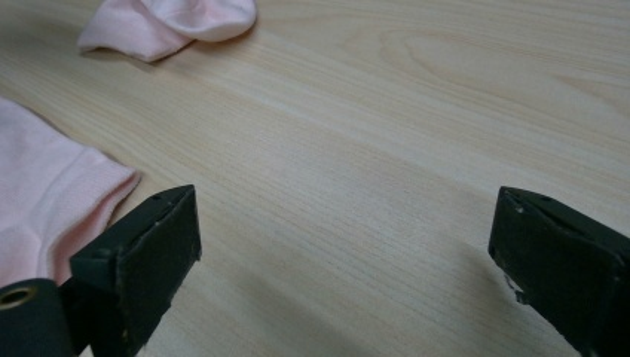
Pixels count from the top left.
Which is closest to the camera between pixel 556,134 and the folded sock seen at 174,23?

pixel 556,134

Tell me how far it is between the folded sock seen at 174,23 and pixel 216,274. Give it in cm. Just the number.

15

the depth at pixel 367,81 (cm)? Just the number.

15

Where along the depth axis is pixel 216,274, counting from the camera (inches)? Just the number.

5

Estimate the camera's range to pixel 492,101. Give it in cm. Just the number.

14

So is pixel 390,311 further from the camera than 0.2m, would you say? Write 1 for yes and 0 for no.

0

